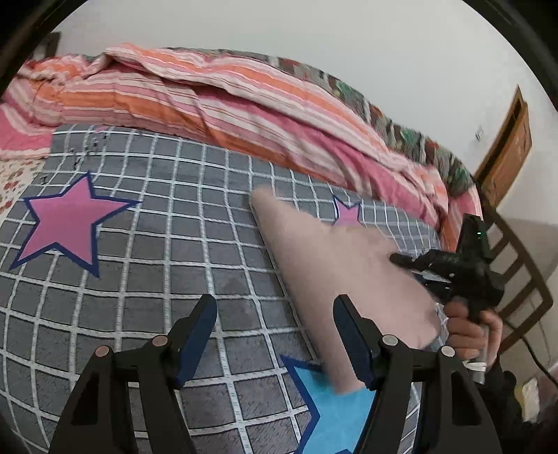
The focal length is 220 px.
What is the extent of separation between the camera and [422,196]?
53.0cm

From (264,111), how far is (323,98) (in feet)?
0.491

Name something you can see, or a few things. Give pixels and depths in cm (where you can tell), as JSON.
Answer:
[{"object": "small pale pink ribbed garment", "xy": [334, 265]}, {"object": "blue star", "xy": [331, 408], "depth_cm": 14.4}, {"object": "grey checked bed cover", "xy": [146, 223], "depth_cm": 21.5}, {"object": "door", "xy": [509, 146]}, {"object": "wooden chair", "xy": [516, 265]}]

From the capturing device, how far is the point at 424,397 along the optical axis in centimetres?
5.1

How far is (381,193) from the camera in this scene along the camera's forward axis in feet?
1.595

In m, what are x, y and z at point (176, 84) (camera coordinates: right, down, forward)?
(-0.180, -0.286, 0.279)

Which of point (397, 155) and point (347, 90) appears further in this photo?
point (397, 155)

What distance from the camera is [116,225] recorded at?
190 millimetres

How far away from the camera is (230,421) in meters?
0.114

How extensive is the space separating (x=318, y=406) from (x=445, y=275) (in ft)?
0.699

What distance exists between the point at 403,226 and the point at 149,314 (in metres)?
0.565

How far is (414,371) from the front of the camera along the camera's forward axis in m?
0.059

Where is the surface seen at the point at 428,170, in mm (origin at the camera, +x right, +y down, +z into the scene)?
(518, -245, 565)

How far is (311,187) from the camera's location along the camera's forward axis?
402 mm

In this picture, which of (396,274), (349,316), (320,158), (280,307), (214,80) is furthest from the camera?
(320,158)

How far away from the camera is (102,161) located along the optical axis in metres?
0.230

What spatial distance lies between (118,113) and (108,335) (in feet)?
1.255

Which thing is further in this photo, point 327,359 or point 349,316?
point 327,359
